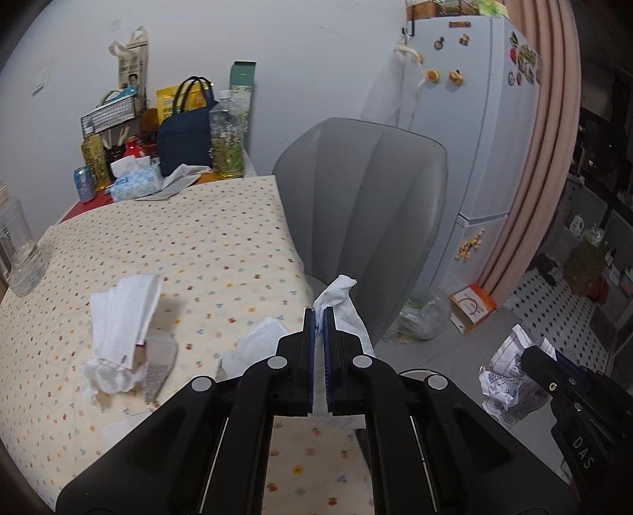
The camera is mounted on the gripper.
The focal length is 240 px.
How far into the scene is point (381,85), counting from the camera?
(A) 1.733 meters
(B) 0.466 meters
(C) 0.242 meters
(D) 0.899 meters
D

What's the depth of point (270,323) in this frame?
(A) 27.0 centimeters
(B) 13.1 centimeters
B

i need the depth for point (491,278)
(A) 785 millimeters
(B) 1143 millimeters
B

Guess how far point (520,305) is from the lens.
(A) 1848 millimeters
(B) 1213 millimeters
B

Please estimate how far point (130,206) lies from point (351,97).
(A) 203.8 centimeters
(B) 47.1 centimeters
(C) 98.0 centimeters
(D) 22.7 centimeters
C

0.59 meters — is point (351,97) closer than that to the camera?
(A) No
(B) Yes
A

